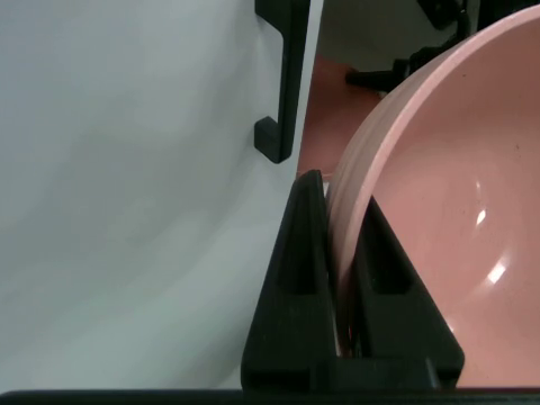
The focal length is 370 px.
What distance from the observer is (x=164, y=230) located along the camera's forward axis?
197mm

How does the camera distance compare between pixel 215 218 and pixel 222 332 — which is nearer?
pixel 215 218

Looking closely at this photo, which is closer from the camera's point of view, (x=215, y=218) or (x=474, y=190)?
(x=474, y=190)

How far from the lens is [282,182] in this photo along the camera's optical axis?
260mm

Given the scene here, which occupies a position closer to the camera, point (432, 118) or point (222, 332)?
point (432, 118)

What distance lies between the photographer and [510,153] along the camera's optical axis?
15.7 cm

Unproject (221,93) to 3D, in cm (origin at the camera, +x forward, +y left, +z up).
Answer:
(16.6, 2.1, 4.8)

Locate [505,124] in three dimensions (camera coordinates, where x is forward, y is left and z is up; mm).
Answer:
(148, -100, 33)

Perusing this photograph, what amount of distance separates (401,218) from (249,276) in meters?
0.18

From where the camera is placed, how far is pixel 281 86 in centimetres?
17.8

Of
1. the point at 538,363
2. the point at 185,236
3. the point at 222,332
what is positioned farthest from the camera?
the point at 222,332

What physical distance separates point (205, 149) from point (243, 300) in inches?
7.84

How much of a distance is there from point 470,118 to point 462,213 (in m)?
0.05

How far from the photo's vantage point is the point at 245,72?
166 millimetres

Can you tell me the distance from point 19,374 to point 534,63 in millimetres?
263

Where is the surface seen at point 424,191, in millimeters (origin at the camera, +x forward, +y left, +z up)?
(159, -69, 5)

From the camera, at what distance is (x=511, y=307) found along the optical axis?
0.542 ft

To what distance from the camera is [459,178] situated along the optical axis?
162 mm

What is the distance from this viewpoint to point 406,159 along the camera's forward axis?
149mm

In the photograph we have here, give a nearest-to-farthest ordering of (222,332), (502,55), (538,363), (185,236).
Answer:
(502,55) → (538,363) → (185,236) → (222,332)

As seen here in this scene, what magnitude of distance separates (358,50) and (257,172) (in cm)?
50.6

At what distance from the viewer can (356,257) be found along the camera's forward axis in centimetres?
8.8

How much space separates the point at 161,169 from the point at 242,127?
0.04m
